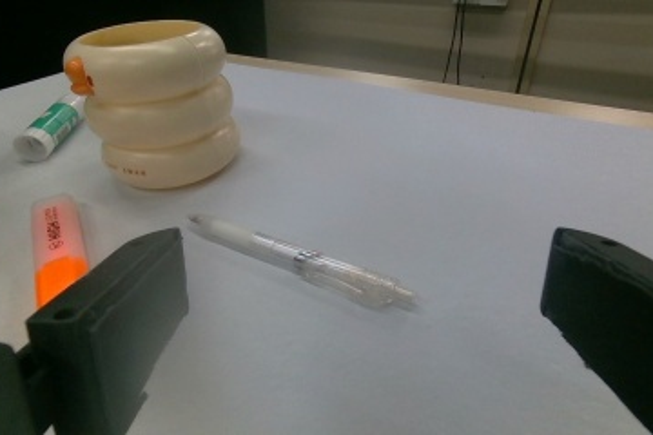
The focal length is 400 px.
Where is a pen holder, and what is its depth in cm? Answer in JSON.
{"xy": [146, 66], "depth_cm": 22.9}
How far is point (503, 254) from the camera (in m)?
0.22
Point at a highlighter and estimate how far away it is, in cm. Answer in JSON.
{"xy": [60, 256], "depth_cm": 20.9}
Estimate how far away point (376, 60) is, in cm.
152.4
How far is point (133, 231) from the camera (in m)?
0.25
